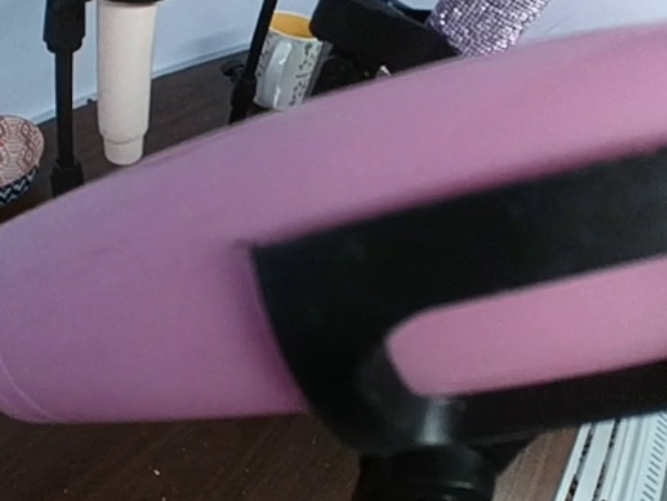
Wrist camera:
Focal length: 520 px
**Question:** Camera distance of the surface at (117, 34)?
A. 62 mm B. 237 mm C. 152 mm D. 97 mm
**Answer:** B.

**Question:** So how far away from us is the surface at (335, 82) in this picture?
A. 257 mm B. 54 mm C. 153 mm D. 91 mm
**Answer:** A.

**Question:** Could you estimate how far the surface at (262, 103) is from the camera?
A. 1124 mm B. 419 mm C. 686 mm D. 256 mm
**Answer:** C.

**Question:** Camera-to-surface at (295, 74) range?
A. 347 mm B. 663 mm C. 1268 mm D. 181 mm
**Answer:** B.

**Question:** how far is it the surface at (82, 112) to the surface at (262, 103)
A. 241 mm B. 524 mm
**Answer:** A.

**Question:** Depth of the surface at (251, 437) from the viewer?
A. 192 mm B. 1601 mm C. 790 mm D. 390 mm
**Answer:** D.

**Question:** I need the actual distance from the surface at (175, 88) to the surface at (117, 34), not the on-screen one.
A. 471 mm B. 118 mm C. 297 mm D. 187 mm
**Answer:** A.

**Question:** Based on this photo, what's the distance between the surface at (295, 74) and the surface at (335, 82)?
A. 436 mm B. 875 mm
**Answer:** A.

